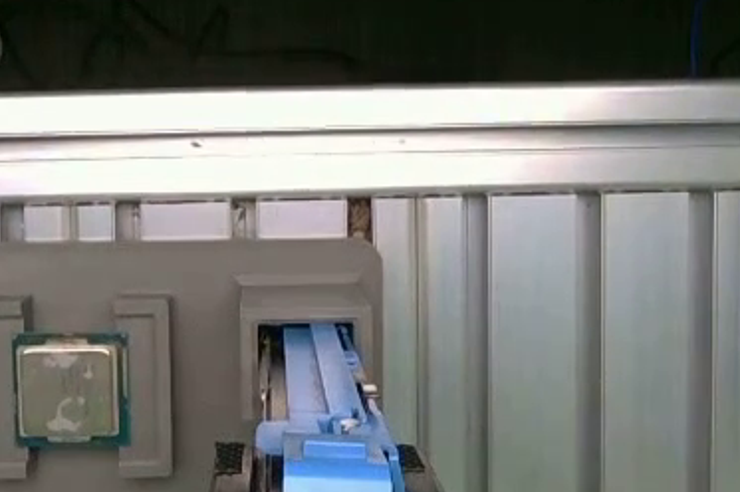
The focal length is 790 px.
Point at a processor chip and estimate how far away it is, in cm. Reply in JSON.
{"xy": [68, 377], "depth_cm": 25.2}
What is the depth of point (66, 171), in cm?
27.0
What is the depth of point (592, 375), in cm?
27.6
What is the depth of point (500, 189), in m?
0.27
